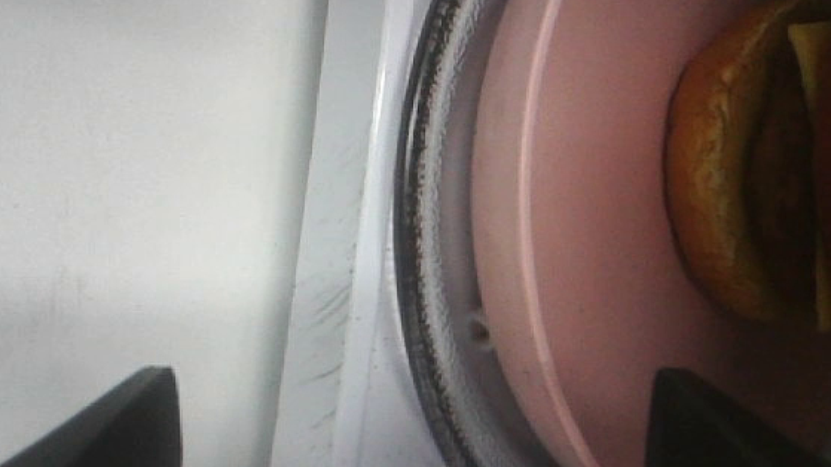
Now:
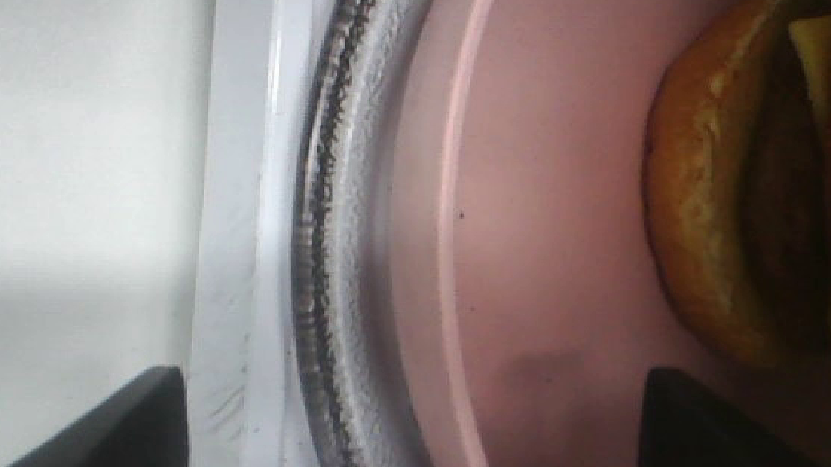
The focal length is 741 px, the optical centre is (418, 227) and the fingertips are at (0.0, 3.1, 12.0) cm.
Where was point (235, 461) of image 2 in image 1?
[340, 343]
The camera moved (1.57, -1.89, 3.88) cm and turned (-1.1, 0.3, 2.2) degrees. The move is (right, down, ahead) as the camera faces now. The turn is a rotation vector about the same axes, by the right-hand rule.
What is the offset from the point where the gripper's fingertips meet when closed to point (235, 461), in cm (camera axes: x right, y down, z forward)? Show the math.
Match in image 1: (340, 343)
Lens distortion: small
Without the rotation = (340, 343) rotated by (1.1, -0.3, -2.2) degrees = (341, 332)
Shift in y = 332 - 461 = -129 px
Pixels from centre = 332 - 227 = 105 px
Depth = (focal length * move down - pixels from centre * move ahead) / shift = (741 * (-1.89) - 105 * 3.88) / (-129) = (-1400.49 - 407.4) / (-129) = -1807.89 / (-129) = 14.0 cm
Right of the camera = (x - centre x) * depth / focal length = (235 - 418) * 14.0 / 741 = -3.5 cm
Down from the camera = (y - centre y) * depth / focal length = (461 - 227) * 14.0 / 741 = 4.4 cm
From the fingertips = (right, down, depth) - fingertips = (-3.5, 4.4, 14.0) - (0.0, 3.1, 12.0) = (-3.5, 1.3, 2.0) cm
Between the fingers? no
